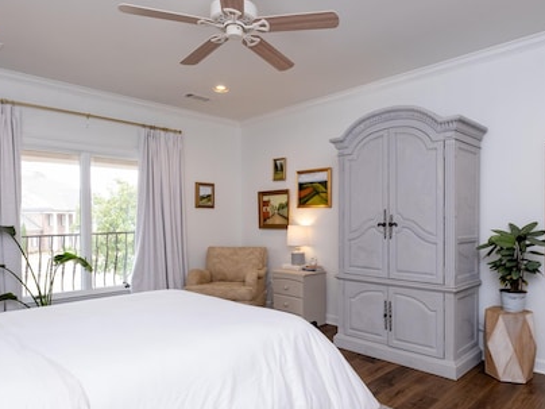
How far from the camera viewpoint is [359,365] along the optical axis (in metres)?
3.32

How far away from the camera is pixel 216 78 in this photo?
4.11 m

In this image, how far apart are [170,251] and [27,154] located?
1.78 metres

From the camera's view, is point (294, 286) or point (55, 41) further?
point (294, 286)

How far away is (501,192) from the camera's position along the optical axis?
324cm

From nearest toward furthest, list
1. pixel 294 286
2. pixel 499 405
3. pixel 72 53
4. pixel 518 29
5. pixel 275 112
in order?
pixel 499 405
pixel 518 29
pixel 72 53
pixel 294 286
pixel 275 112

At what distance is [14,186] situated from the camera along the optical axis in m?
4.04

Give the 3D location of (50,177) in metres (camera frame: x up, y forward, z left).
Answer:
(0.28, 4.40, 2.34)

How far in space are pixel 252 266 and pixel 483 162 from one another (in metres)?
2.89

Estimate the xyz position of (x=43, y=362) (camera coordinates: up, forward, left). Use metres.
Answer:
(-0.58, 1.47, 0.82)

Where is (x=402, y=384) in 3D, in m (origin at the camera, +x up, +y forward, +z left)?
(-1.40, 2.90, -1.02)

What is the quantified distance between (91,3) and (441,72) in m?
2.96

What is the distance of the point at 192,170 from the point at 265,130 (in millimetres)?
1140

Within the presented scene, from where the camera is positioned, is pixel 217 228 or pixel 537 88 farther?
pixel 217 228

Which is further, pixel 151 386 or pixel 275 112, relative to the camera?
pixel 275 112

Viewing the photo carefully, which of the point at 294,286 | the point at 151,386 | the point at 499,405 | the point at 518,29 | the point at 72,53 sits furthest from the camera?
the point at 294,286

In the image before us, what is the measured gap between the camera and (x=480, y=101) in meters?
3.40

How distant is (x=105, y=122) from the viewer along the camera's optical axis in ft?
15.4

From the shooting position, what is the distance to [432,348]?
308 cm

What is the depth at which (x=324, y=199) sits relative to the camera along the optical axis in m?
4.68

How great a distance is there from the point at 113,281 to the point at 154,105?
7.17 feet

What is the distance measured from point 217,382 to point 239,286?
2943 millimetres

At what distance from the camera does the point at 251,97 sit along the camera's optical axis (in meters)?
4.71
